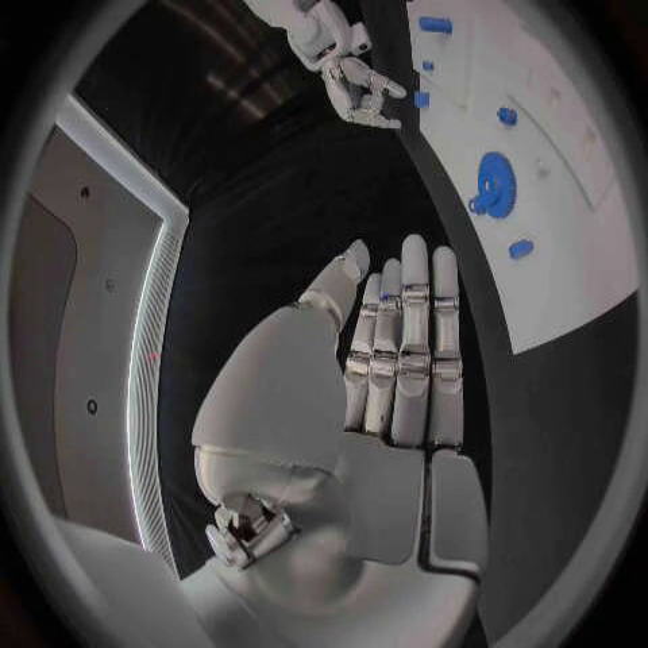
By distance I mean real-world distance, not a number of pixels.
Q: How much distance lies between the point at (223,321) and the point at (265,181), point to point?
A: Looks like 77.8 centimetres.
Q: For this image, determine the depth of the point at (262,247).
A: Roughly 85.0 centimetres from the viewpoint.
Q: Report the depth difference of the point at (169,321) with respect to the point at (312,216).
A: The point at (169,321) is farther by 24.5 centimetres.
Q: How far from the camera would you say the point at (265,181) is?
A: Close to 103.2 centimetres.
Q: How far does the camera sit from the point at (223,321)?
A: The depth is 81.4 centimetres.
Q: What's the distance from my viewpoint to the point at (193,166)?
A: That's 110.9 centimetres.
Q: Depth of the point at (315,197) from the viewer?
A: The camera is 81.5 centimetres from the point at (315,197).
